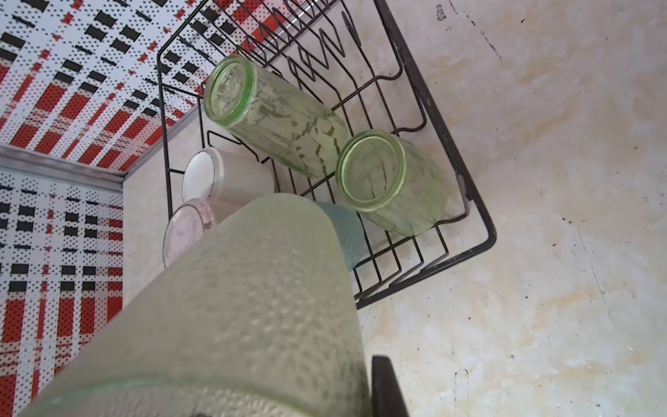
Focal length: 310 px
Operator: does the tall green cup seen at (271, 117) sit closer to the lens than the white mug seen at (223, 177) does
True or false?
Robot: true
Operator: between the short green cup seen at (389, 179) and the pink mug seen at (187, 233) which is further from camera
Robot: the pink mug
Operator: Give me the difference in range between the spot at pixel (0, 124) and the spot at pixel (375, 147), the first being farther. Roughly is fine. Spell it out.
Robot: thirty-eight centimetres
